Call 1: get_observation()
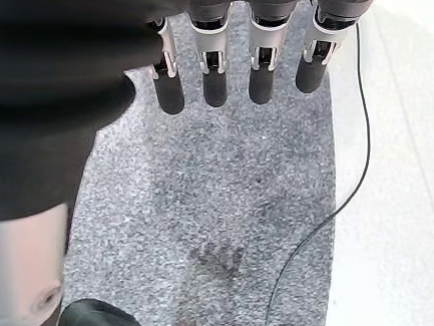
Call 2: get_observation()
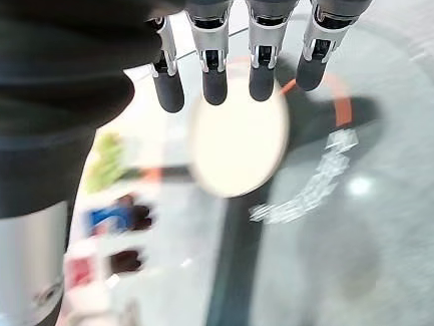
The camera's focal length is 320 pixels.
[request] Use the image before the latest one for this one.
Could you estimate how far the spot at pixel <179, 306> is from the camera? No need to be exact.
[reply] 50cm.
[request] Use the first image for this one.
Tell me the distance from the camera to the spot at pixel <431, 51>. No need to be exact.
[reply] 79cm.
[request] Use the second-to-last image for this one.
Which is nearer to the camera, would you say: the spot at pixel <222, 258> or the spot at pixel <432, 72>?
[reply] The spot at pixel <222, 258>.
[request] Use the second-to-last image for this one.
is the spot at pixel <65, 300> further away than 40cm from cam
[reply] Yes.
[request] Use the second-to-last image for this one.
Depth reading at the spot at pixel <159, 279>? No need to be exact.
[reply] 51cm.
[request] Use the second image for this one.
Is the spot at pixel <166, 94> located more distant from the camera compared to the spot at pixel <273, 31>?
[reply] Yes.
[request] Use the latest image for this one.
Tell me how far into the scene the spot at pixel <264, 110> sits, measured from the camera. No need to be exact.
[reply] 43cm.
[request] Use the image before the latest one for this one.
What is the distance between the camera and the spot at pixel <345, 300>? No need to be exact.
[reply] 53cm.
